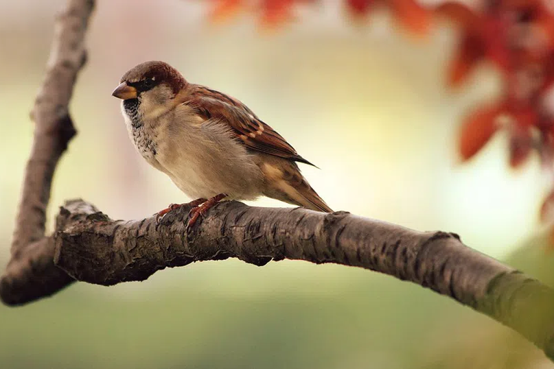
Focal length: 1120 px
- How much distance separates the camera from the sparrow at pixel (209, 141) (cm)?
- 58.6 centimetres
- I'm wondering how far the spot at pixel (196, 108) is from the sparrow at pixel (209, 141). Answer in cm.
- 2.3 centimetres
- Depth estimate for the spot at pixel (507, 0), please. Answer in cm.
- 61.0 centimetres
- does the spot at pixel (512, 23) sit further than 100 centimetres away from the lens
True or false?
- false
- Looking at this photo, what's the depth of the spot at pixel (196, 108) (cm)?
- 59.7 centimetres
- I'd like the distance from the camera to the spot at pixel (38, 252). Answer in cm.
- 55.5 centimetres
